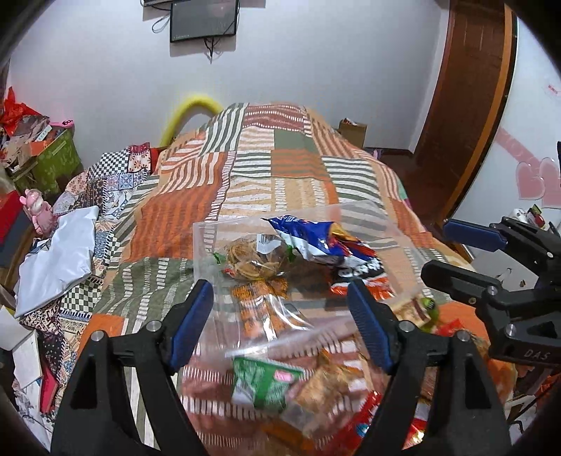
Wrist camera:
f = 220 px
Q: Is a bed visible? Reply YES or NO.
A: YES.
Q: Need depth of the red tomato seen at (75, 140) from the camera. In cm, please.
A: I'd need a view that shows the red tomato, and this one doesn't.
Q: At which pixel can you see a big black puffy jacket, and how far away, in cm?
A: No big black puffy jacket in view, so I can't say.
Q: Find a loose snack packet. Give the pixel, then the depth in cm.
A: (267, 382), 14.0 cm
